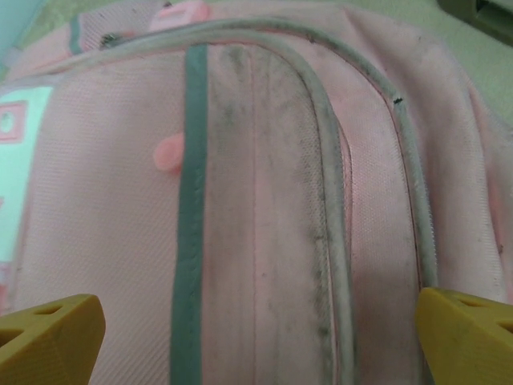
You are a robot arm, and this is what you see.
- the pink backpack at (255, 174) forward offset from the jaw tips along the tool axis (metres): 0.04
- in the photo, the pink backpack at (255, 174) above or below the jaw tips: above
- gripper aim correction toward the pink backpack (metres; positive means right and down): (+0.00, -0.03)
